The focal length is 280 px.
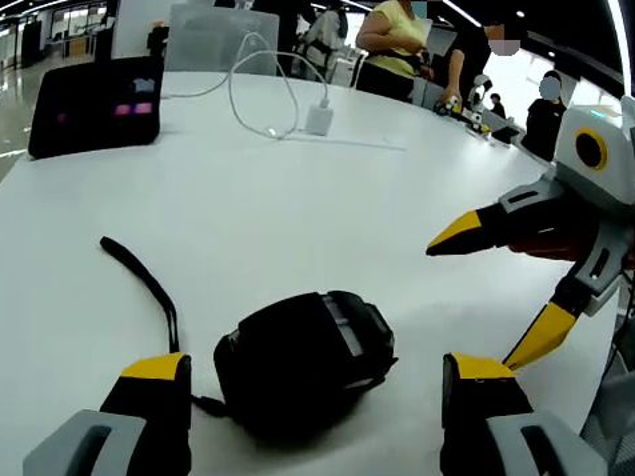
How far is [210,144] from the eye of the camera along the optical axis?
38.3cm

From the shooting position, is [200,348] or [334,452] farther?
[200,348]

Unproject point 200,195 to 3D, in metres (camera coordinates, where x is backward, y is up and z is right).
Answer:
(-0.289, 0.046, -0.128)

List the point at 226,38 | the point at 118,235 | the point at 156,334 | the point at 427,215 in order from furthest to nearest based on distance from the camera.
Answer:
the point at 226,38 → the point at 427,215 → the point at 118,235 → the point at 156,334

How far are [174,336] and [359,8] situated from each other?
658.9 cm

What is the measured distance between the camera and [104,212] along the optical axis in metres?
0.23

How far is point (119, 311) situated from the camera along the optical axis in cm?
16.6

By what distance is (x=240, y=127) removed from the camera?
1.511 feet

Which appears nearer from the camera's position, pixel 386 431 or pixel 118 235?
pixel 386 431

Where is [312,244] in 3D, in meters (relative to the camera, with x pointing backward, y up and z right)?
(-0.274, -0.006, -0.005)

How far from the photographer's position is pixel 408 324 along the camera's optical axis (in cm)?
22.5

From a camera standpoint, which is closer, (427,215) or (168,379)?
(168,379)

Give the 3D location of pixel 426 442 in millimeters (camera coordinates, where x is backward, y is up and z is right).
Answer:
(-146, -142, 73)

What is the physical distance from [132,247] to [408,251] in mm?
281

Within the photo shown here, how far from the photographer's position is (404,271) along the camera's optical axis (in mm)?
276

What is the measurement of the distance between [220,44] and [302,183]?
91.9cm

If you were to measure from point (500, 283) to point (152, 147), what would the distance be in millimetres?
510

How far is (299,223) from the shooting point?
294mm

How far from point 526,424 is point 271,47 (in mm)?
1259

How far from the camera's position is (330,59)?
251.0cm

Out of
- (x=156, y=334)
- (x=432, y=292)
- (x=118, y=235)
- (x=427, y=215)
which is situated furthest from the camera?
(x=427, y=215)

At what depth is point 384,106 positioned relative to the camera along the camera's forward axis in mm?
975

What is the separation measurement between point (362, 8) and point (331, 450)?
6630mm
